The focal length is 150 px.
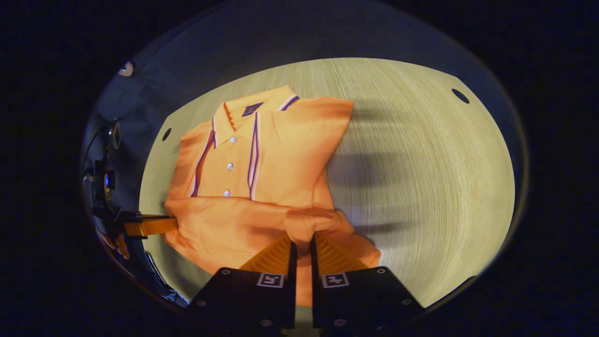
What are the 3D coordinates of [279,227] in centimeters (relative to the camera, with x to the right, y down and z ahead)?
(-2.1, 6.3, 14.3)

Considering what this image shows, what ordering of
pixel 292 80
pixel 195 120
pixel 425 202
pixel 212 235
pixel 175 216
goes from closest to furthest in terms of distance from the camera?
pixel 425 202 < pixel 212 235 < pixel 175 216 < pixel 292 80 < pixel 195 120

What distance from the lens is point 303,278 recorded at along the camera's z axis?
0.369ft

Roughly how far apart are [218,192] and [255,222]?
0.08 metres

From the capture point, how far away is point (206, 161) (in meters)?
0.20

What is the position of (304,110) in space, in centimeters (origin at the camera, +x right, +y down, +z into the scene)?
(0.6, -9.3, 18.6)

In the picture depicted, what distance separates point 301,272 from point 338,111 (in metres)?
0.21

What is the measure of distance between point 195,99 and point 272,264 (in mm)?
547

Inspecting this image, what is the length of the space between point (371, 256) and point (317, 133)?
0.525 ft

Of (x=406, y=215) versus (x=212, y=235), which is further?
(x=212, y=235)

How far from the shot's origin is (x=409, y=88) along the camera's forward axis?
175mm

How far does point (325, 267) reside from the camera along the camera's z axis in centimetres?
8.2

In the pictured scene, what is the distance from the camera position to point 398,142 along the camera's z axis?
0.15 m

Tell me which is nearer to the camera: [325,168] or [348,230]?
[348,230]

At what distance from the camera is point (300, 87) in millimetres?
227

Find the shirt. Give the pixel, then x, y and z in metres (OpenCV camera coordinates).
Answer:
(261,159), at (-0.045, -0.017, 0.171)

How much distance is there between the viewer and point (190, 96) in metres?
0.34

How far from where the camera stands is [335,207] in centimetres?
14.2
